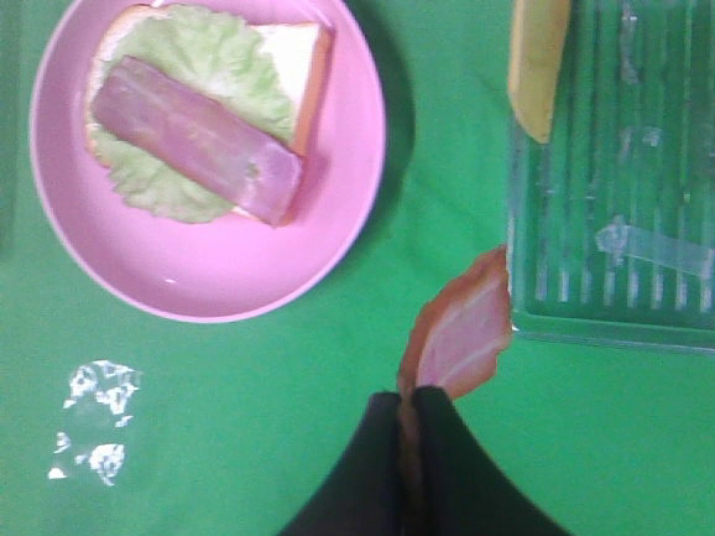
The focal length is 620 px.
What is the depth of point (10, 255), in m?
0.40
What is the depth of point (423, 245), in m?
0.34
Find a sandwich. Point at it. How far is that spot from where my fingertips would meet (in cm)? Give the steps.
Where the fingertips would meet: pixel (396, 435), depth ≈ 12.0 cm
Sandwich: pixel (202, 104), depth ≈ 33.2 cm
Ahead = object depth - fingertip depth = 33.2 - 12.0 = 21.2 cm
Right of the fingertips ≈ -10.3 cm
Down from the fingertips ≈ -12.2 cm
Distance = sqrt(ahead^2 + right^2 + down^2) = sqrt(21.2^2 + (-10.3)^2 + (-12.2)^2) = 26.5 cm
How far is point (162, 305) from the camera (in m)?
0.34
